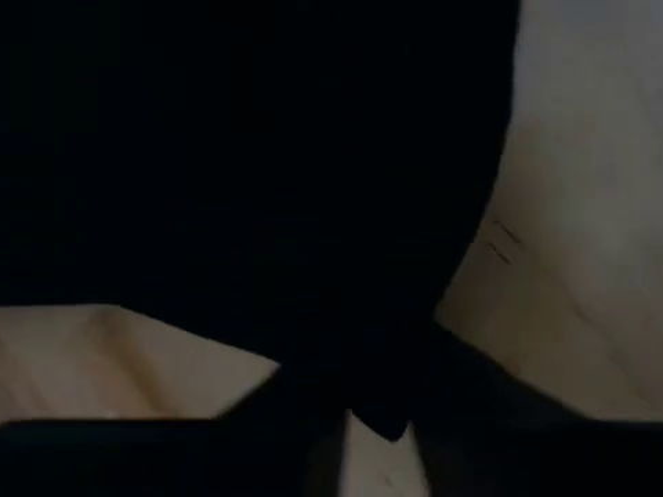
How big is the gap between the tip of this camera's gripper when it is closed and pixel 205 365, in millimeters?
50

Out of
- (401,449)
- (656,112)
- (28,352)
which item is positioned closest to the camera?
(656,112)

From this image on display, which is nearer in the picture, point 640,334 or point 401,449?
point 640,334

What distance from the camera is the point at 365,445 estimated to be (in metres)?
0.113

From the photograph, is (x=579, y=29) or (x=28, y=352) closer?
(x=579, y=29)

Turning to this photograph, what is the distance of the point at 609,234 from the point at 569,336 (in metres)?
0.023

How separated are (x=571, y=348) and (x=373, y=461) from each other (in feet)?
0.181

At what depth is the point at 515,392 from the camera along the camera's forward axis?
65 millimetres

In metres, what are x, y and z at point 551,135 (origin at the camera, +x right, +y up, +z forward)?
(0.044, 0.023, 0.089)

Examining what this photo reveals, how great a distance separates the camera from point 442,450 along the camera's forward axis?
0.074 meters

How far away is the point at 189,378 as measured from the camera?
12.3 centimetres

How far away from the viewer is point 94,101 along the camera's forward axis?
11.8cm

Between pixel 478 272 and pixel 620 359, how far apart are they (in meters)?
0.034

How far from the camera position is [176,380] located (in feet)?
0.408

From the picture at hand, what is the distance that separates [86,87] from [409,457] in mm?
126

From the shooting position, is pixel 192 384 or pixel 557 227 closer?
pixel 557 227

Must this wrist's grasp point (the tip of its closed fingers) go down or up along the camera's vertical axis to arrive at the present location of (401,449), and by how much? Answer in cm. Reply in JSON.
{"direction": "down", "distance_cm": 3.0}

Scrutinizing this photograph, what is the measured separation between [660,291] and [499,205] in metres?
0.036

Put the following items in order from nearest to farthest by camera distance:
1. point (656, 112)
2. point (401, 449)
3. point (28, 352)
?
point (656, 112) < point (401, 449) < point (28, 352)

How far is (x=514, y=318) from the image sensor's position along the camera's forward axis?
97 millimetres

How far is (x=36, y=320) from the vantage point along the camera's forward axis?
13.5 centimetres

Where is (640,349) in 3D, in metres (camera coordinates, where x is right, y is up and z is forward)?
(0.064, -0.021, 0.090)

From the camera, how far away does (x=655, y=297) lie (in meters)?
0.088

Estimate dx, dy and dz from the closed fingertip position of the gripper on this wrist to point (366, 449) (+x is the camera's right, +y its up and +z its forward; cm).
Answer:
(-0.4, -3.1, 0.4)

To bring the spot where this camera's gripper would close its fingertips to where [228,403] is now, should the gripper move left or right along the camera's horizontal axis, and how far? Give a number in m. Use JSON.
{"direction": "left", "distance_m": 0.041}

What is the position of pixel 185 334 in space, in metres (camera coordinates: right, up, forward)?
(-0.039, -0.023, 0.121)
